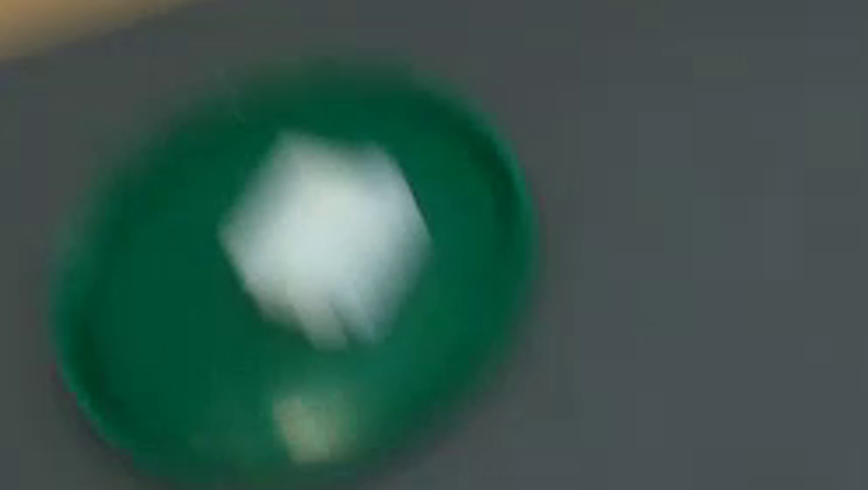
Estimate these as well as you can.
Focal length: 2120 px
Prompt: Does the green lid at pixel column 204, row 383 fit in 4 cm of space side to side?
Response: nope

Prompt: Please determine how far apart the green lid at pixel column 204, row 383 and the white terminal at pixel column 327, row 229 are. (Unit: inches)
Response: approx. 1.4 in

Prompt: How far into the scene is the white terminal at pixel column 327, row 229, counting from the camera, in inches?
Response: approx. 14.7 in

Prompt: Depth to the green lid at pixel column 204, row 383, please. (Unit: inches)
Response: approx. 14.8 in

